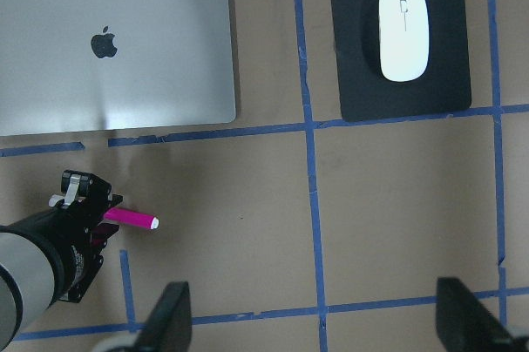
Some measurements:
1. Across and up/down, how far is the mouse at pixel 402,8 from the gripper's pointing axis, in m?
right by 0.129 meters, up by 0.180 meters
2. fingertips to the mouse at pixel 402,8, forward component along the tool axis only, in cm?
33.7 centimeters
